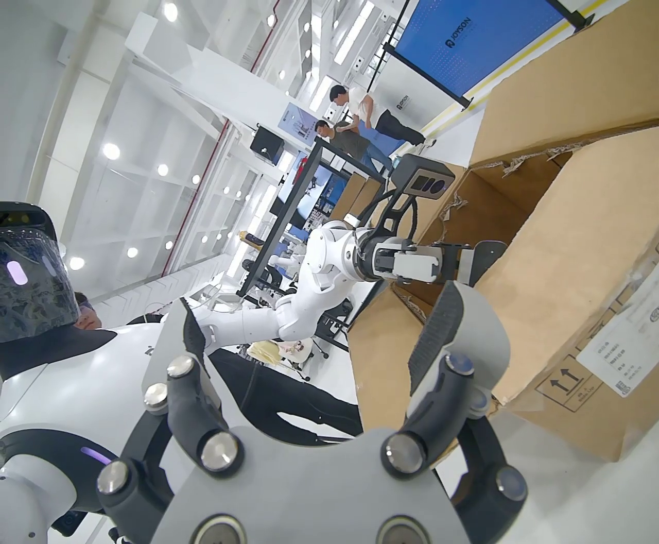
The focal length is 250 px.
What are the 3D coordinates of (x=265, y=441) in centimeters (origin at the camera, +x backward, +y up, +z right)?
(-6.0, -4.2, -1.5)

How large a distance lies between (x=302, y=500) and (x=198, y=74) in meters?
4.889

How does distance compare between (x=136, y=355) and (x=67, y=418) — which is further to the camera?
(x=136, y=355)

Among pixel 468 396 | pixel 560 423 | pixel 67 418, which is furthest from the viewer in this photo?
pixel 67 418

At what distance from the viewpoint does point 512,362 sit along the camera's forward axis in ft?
0.600

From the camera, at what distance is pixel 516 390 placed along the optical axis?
0.171 metres

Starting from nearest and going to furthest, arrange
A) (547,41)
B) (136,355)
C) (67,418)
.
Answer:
(67,418)
(136,355)
(547,41)

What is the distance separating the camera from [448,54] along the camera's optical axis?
7.577 feet

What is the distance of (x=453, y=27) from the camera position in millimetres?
2015

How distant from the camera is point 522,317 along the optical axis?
194 millimetres

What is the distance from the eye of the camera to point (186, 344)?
0.090 meters

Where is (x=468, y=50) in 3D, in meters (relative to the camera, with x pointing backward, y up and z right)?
(-2.150, 1.994, 1.308)

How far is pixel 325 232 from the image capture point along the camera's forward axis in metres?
0.397

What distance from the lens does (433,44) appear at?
227.5 cm

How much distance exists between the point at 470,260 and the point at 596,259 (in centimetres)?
11.9

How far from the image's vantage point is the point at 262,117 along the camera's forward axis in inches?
143.34

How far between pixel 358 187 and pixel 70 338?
97.1 cm

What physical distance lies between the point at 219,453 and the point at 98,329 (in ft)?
1.726

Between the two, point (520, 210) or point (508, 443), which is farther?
point (520, 210)

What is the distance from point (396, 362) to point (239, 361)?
3.120 ft

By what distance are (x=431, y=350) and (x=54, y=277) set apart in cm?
55.4

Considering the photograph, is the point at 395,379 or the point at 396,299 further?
the point at 396,299

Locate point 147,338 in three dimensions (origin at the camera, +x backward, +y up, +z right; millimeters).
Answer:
(-411, -121, -302)
